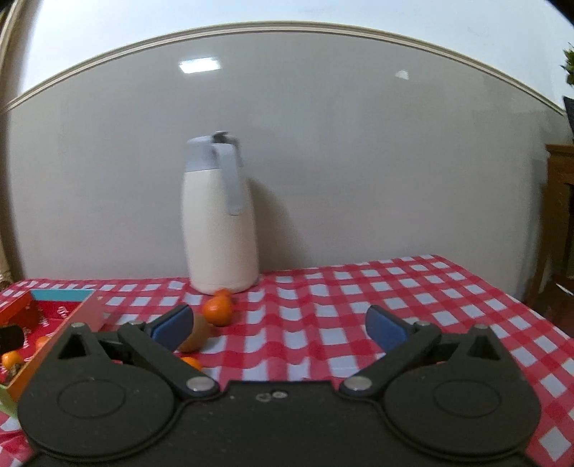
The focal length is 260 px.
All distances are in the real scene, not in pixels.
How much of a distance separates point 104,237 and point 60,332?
37.7cm

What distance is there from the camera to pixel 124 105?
1.551 feet

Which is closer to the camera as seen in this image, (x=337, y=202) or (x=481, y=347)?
(x=481, y=347)

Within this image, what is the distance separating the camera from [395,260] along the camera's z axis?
0.554 m

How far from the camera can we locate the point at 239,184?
369 mm

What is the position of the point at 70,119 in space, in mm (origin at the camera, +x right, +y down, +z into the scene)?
(-525, -313, 461)

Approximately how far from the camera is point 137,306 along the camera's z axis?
410 mm

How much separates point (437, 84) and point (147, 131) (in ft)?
2.322

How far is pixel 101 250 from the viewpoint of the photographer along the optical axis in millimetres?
553

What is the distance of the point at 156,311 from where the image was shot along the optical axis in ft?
1.289

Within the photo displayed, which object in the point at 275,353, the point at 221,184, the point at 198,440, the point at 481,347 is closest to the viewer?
the point at 198,440

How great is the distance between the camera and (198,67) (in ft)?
1.536

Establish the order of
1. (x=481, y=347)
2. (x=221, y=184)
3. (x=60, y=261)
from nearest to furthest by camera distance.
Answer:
1. (x=481, y=347)
2. (x=221, y=184)
3. (x=60, y=261)

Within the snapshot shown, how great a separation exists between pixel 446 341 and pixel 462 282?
440mm

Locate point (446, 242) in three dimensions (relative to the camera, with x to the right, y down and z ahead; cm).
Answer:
(44.0, -0.4, 60.6)

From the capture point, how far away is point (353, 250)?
591mm

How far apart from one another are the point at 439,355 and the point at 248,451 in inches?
2.83

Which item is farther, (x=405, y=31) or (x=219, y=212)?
(x=405, y=31)

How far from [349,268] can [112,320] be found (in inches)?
17.70

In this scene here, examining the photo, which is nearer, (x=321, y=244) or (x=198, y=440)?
(x=198, y=440)

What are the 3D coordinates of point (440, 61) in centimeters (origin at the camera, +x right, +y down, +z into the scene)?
(42.3, -47.8, 48.4)

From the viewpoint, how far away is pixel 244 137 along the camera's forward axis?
1.694ft

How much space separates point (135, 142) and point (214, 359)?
1.577 feet
